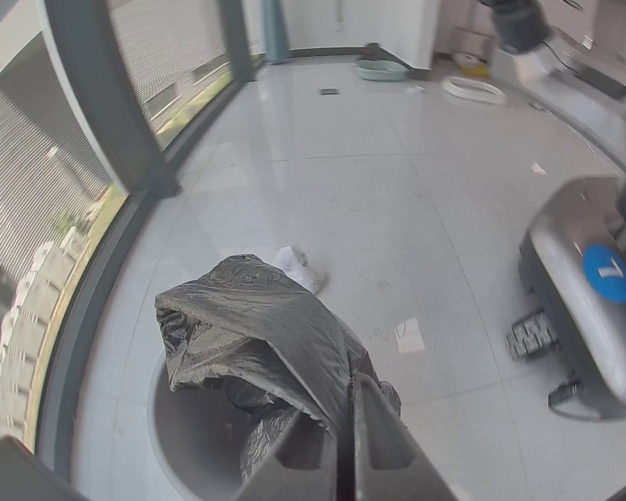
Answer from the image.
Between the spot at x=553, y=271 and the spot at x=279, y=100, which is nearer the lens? The spot at x=553, y=271
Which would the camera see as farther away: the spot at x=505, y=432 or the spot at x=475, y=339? The spot at x=475, y=339
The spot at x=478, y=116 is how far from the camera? 109.4 centimetres
